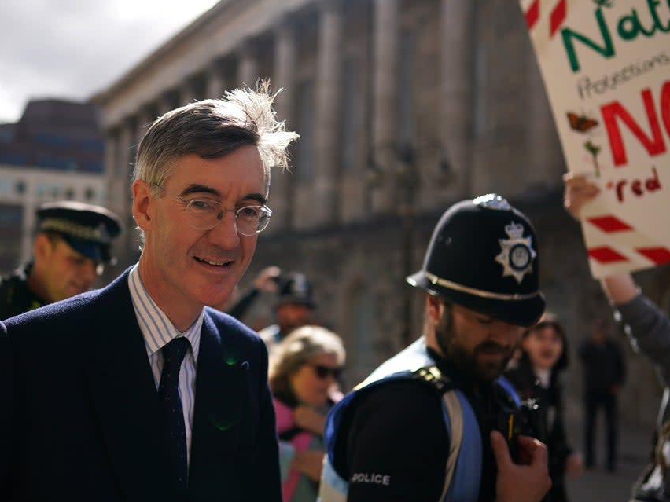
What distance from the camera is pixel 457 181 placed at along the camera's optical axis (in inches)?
885

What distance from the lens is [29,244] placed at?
73.0m

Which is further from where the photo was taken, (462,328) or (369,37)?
(369,37)

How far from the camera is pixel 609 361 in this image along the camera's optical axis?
12170mm

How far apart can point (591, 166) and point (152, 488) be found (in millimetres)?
2701

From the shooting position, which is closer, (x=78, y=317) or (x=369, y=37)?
(x=78, y=317)

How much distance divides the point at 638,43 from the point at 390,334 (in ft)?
68.7

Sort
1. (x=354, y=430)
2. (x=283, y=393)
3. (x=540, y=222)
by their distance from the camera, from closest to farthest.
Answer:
(x=354, y=430)
(x=283, y=393)
(x=540, y=222)

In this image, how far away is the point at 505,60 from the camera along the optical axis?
883 inches

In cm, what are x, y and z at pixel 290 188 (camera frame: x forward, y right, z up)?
(3217, -173, 242)

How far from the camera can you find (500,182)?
22052 millimetres

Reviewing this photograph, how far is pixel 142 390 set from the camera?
1.73 metres

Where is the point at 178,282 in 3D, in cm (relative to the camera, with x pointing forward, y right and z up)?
(182, -35, -7)

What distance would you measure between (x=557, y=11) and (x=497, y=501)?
244 cm

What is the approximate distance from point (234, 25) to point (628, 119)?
3294 cm

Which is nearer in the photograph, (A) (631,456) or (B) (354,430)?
(B) (354,430)

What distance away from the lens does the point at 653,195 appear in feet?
11.6

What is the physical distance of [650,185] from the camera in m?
3.55

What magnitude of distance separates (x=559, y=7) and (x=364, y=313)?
22964 mm

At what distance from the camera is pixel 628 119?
3.61 m

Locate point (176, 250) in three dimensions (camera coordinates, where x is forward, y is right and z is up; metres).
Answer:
(1.82, -0.35, 0.00)

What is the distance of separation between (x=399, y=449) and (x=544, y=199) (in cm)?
1695

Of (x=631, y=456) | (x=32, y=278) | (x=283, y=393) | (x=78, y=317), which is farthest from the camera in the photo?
(x=631, y=456)
